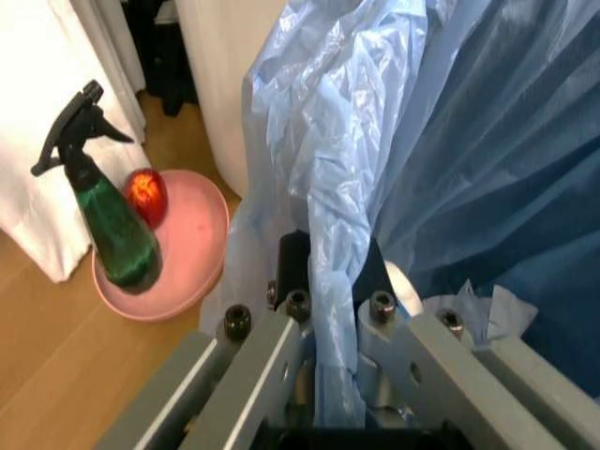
(1) How far apart are the surface at <191, 174> and the surface at <78, 244> in real space, point to point? (Unit: cm) Tell me briefly.
Solution: Somewhere around 18.9 cm.
(2) the depth at the surface at <454, 124>? (Unit: cm) Tell me briefly.
Solution: 19.1 cm, roughly.
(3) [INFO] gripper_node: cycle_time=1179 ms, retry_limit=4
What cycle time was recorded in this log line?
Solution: 1179 ms
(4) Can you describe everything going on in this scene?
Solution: A gripper with grey metal fingers is holding a bunched-up piece of thin, translucent blue plastic that spreads across the right side of the view. To the left, a green spray bottle with a black nozzle and a round red object rest on a pink plate. White cloth hangs behind them over a wood-look floor.
(5) dist the surface at <454, 124> to the blue bag liner seen at <328, 168>? (Unit: cm) Tell me briefly.
Solution: About 12.8 cm apart.
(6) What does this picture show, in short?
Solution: A gripper pinches a sheet of blue plastic beside a pink plate with a green spray bottle and a round red item on it.
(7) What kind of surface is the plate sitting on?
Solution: A brown wood-look floor
